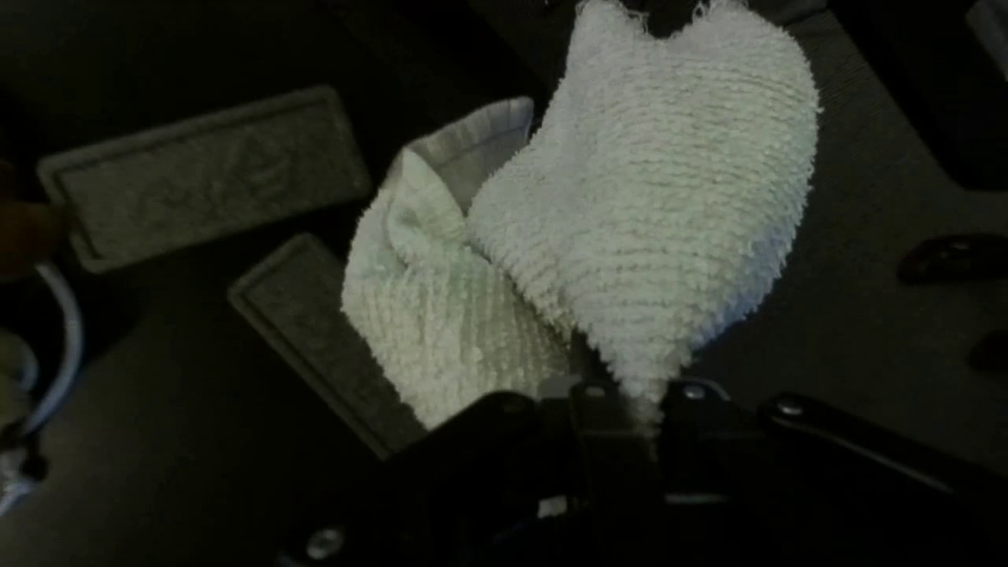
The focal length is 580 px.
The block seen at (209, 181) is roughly five centimetres across.
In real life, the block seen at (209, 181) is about thirteen centimetres long.
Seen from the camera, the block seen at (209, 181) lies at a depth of twenty-seven centimetres.
